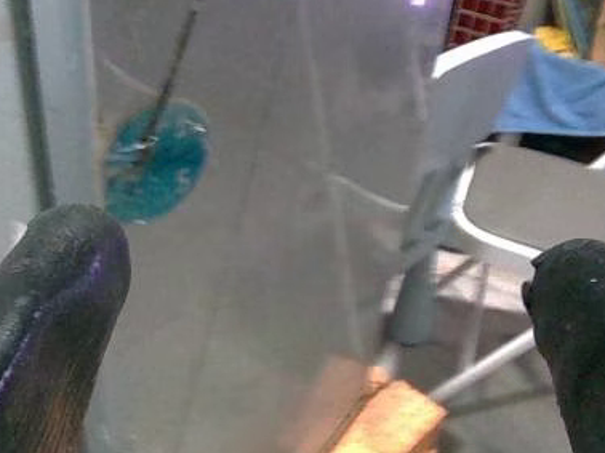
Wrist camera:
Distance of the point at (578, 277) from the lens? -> about 93 mm
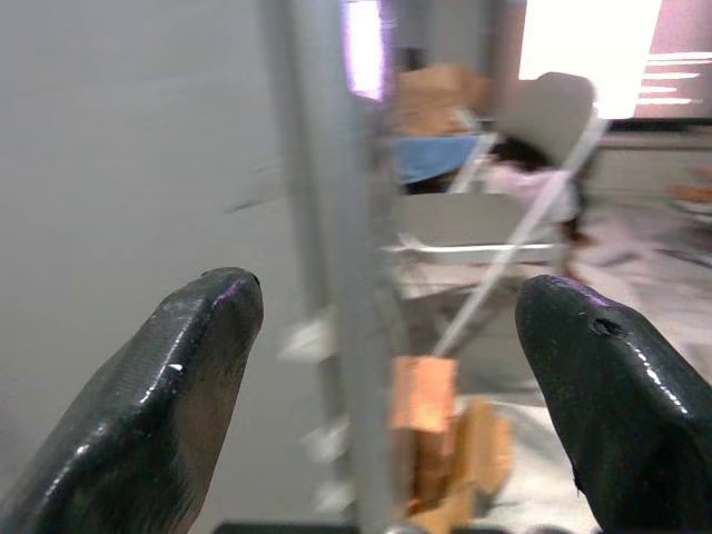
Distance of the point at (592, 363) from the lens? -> about 72 mm
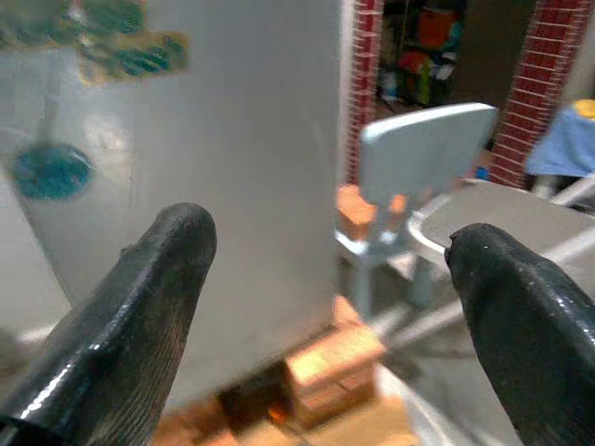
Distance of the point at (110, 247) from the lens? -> about 469 mm
